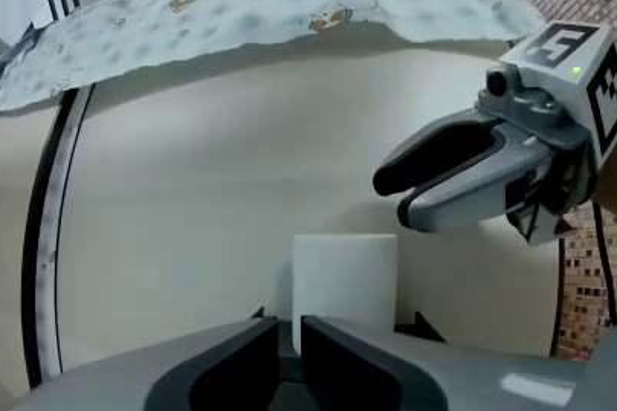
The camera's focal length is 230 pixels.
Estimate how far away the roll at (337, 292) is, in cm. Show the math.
Real size ≈ 8.6 cm
Edge pixels: (292, 292), (396, 292)
Size in the image = 396 − 292 = 104 px
Distance = focal length × real size / size in the image = 230 × 8.6 / 104 = 19.0 cm
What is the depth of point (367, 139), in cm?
26.8
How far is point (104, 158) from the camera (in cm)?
37.3
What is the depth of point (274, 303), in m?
0.258
